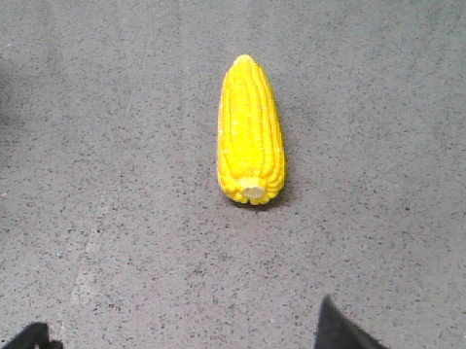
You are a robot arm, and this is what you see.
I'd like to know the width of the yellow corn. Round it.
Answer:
0.05 metres.
